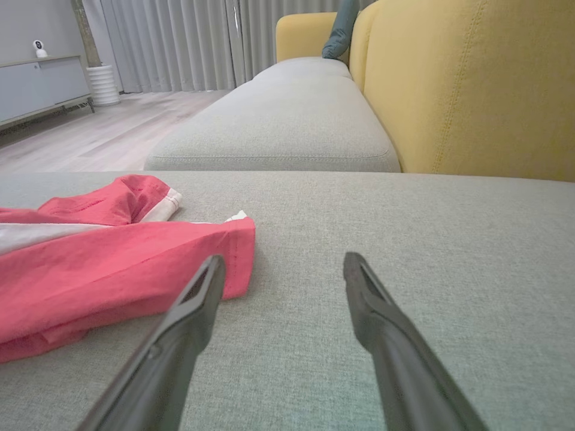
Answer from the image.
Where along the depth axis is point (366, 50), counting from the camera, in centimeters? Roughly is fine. 146 centimeters
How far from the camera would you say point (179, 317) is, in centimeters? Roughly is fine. 8 centimeters
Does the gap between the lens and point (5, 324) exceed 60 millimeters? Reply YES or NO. YES
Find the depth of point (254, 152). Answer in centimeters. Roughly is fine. 61 centimeters
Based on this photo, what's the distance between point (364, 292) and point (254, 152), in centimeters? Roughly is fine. 55 centimeters
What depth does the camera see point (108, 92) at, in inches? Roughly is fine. 122 inches
